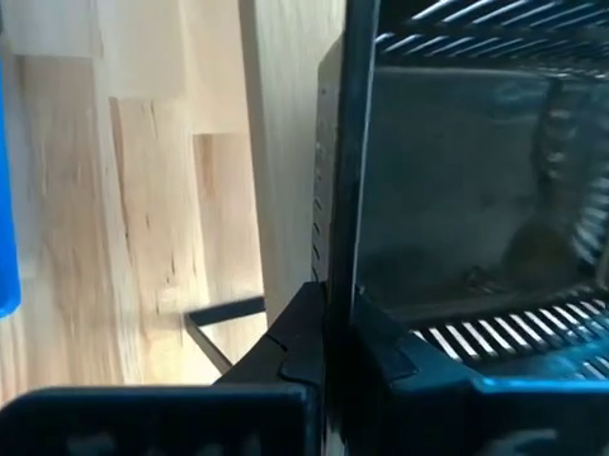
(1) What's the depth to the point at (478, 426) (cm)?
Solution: Roughly 3.9 cm
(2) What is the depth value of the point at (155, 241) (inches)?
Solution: Roughly 9.9 in
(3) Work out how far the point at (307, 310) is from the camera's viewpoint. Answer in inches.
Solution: Roughly 3.4 in
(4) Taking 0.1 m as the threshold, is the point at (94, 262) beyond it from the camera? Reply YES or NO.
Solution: YES
